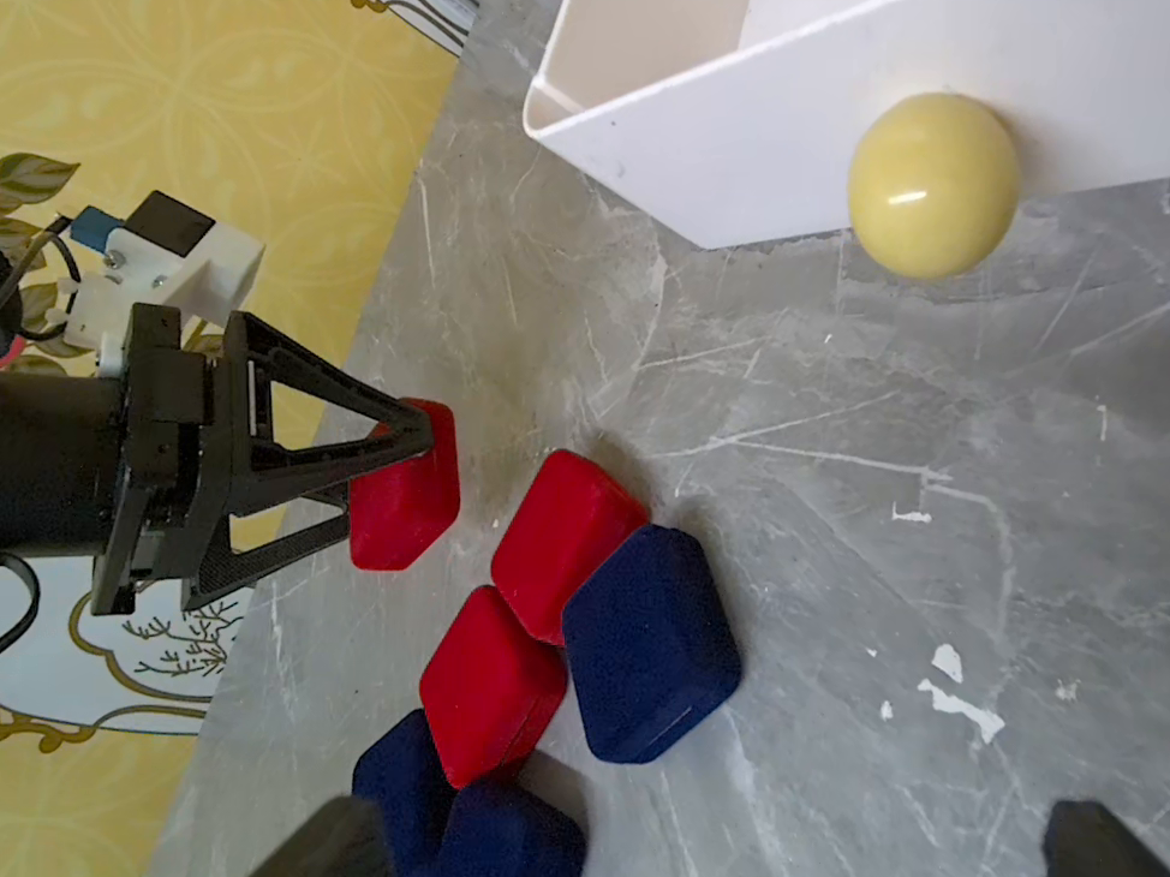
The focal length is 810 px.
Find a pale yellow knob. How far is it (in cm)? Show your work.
Pixel: (932, 184)
Edges: (848, 186), (1020, 186)
Span in pixels = 1020 − 848 = 172 px
Real span ≈ 2.7 cm
Distance = focal length × real span / span in pixels = 810 × 2.7 / 172 = 12.7 cm
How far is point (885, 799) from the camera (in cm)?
21.2
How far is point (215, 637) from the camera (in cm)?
60.2
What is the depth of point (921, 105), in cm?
13.2
